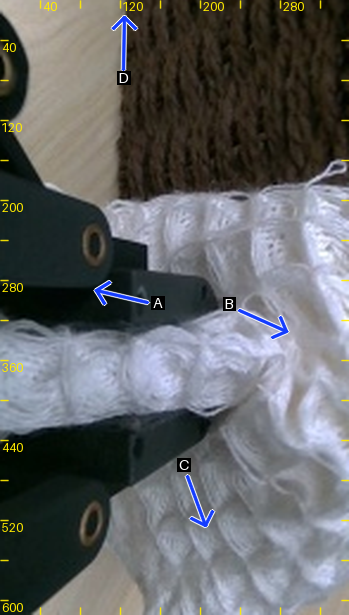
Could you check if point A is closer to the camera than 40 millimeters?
no

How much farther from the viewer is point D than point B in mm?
121

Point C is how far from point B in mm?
45

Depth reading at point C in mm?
104

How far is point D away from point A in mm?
175

